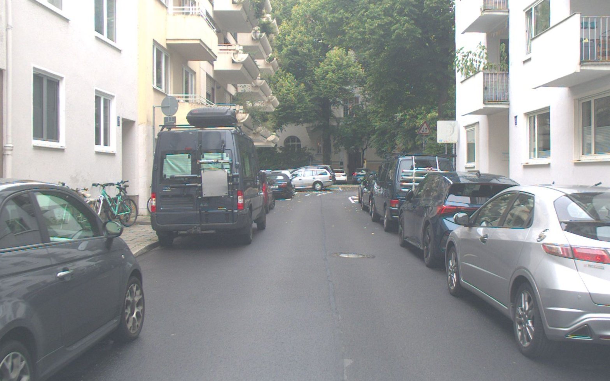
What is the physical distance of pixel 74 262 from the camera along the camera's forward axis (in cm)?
459

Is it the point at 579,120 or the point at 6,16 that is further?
the point at 579,120

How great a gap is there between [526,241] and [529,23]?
1309 centimetres

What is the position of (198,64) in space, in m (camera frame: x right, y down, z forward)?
(-4.56, -5.16, 26.98)

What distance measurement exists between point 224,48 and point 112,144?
47.2ft

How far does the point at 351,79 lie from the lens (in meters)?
55.7

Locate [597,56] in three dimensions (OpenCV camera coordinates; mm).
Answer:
(5586, -2427, 11717)

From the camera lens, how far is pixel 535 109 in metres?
16.4

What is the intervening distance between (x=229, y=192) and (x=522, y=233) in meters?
7.57

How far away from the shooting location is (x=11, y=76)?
37.3 ft

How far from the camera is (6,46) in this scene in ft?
37.0

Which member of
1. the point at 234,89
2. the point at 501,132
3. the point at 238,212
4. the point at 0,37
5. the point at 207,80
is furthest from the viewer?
the point at 234,89

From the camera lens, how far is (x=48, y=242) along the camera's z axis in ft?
14.3

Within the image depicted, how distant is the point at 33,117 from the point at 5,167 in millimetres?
1422

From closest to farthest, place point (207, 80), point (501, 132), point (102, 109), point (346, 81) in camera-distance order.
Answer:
1. point (102, 109)
2. point (501, 132)
3. point (207, 80)
4. point (346, 81)

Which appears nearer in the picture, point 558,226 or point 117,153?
point 558,226

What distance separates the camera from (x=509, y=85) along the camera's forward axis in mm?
18429

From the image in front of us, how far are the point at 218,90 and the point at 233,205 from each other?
20217mm

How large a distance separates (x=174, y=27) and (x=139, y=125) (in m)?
4.19

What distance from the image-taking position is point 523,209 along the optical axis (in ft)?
20.9

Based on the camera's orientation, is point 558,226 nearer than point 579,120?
Yes

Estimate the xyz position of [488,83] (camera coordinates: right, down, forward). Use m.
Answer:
(5.46, -3.05, 18.45)

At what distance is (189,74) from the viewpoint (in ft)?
85.1
